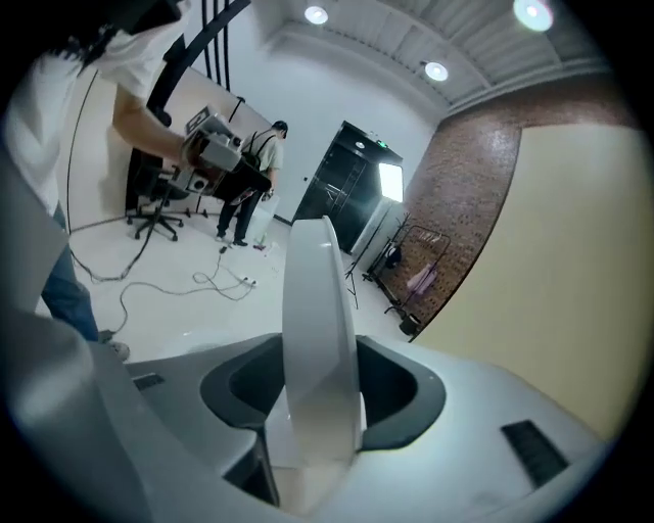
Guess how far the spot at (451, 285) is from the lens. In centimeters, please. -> 179.4 cm or so.
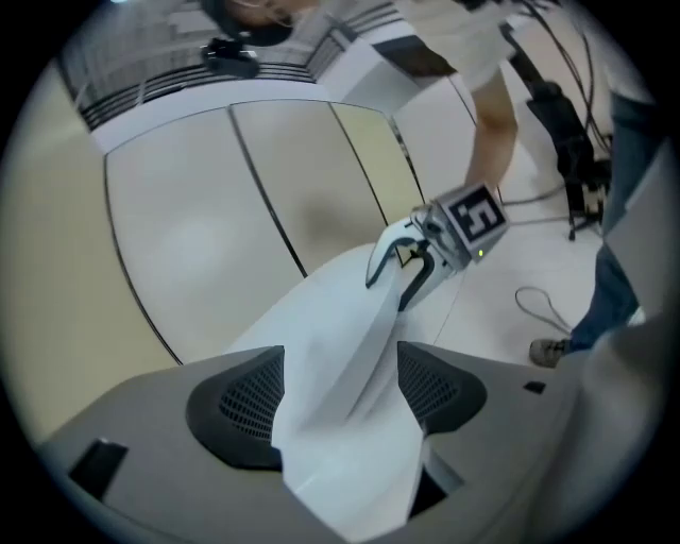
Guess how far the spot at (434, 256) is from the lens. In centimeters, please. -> 19.9 cm or so.
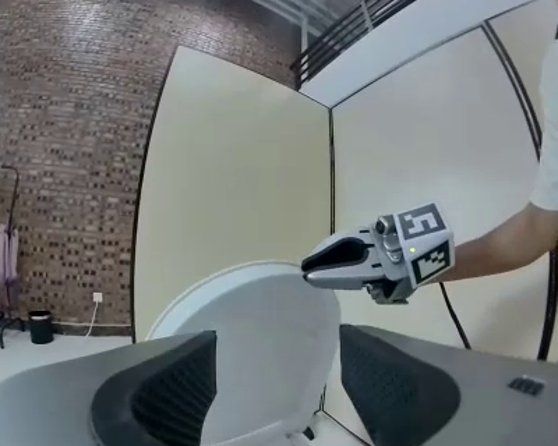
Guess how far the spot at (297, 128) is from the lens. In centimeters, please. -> 98.6 cm or so.
